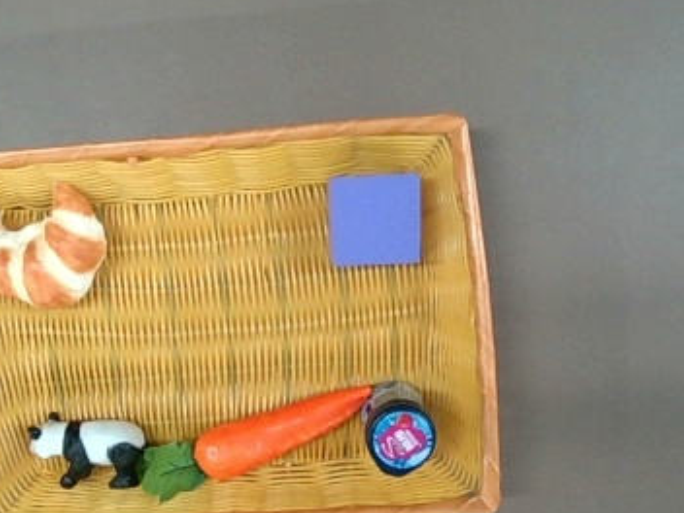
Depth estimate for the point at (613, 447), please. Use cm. about 59.8cm
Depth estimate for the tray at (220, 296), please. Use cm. about 57.9cm
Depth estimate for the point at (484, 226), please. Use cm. about 58.9cm
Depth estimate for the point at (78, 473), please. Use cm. about 55.2cm
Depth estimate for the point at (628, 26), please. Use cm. about 58.9cm
